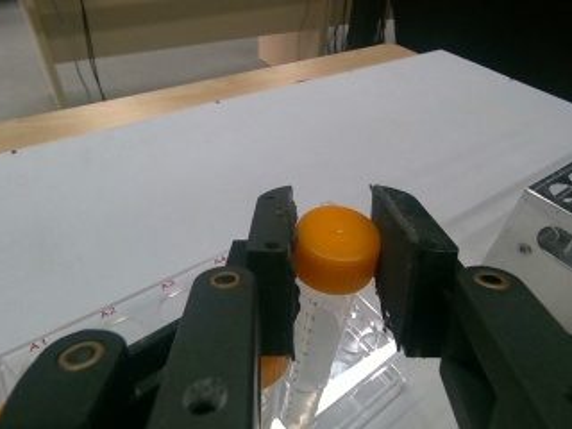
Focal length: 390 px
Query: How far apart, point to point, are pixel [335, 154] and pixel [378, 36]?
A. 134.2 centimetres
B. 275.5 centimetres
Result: A
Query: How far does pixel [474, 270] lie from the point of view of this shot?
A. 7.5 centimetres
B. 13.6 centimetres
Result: A
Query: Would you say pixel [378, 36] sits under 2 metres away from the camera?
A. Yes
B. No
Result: A
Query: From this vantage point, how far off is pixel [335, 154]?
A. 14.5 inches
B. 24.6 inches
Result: A
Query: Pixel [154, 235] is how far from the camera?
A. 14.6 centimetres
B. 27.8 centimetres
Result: B
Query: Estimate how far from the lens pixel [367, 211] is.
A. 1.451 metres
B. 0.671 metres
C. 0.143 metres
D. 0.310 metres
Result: D
